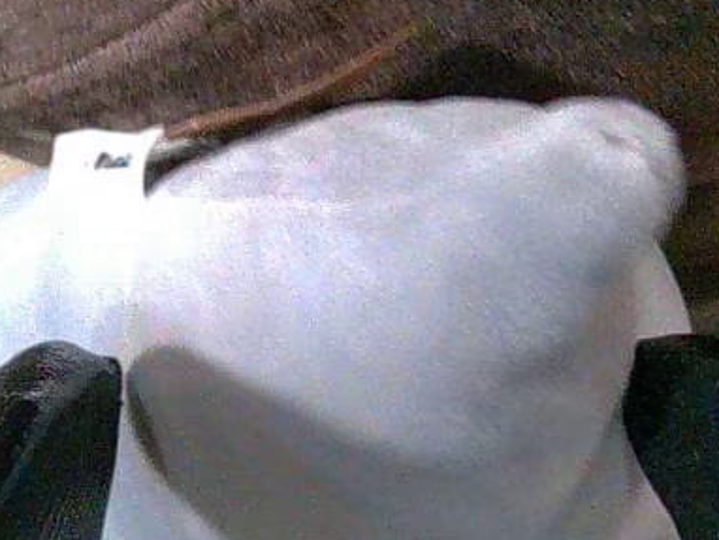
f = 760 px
### Is the spot at (202, 533) nearer than 5.8 cm to the camera or not? Write 1 for yes and 0 for no.
0

### What's the distance from my viewpoint to the spot at (356, 486) in centimetres?
It's about 9.2 cm away.

### Is the spot at (136, 202) nearer the camera than the spot at (371, 247), or is it the reverse?
That would be the spot at (371, 247).

